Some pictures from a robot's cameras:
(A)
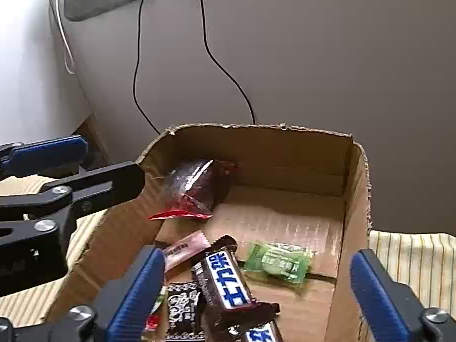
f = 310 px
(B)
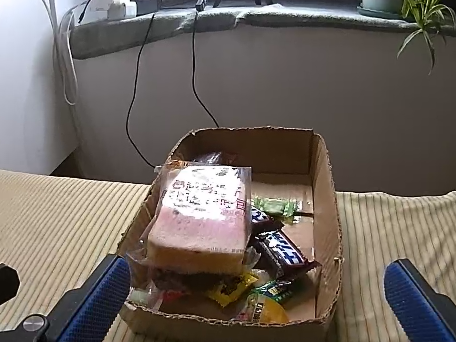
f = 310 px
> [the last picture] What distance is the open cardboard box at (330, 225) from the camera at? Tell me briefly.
I'd say 26.2 cm.
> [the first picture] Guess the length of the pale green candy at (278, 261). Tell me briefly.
It comes to about 4.6 cm.
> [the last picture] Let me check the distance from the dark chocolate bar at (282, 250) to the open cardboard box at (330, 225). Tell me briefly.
Just about 4.7 cm.
